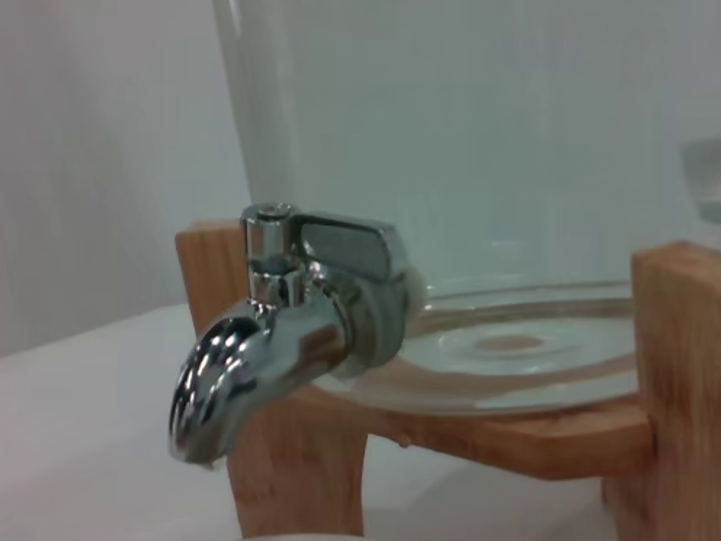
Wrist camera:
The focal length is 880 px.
Guess how far the chrome faucet at column 274, row 332 is from the lens.
a) 38.5 cm
b) 20.9 cm
b) 20.9 cm
Answer this for the image: the spot at pixel column 525, row 450 closer to the camera than the spot at pixel column 80, row 325?
a) No
b) Yes
b) Yes
What's the camera's distance to the spot at pixel column 644, row 205?
a) 29.4 cm
b) 51.1 cm
a) 29.4 cm
14 cm — is the spot at pixel column 304, row 272 closer than that to the camera?
a) No
b) Yes
a) No
Relative to the camera, is the spot at pixel column 159, row 499 nearer than the spot at pixel column 352, row 70?
a) Yes
b) No
b) No
What's the distance from my viewpoint to the spot at pixel column 237, row 96?
a) 8.1 cm
b) 24.5 cm
c) 14.1 cm
d) 42.7 cm
b) 24.5 cm
